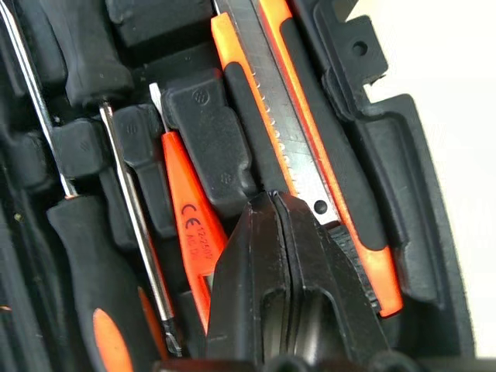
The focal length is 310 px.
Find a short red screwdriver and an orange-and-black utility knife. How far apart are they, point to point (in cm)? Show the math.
Short red screwdriver: pixel (186, 214), depth ≈ 10.9 cm
Orange-and-black utility knife: pixel (310, 154), depth ≈ 10.6 cm
Offset in the image plane ≈ 4.8 cm
Depth offset = 10.9 − 10.6 = 0.3 cm
Total distance = √(offset in the image plane² + depth offset²) = √(4.8² + 0.3²) = 4.8 cm
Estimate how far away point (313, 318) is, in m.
0.06
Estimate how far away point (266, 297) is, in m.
0.06
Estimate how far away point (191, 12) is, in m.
0.11
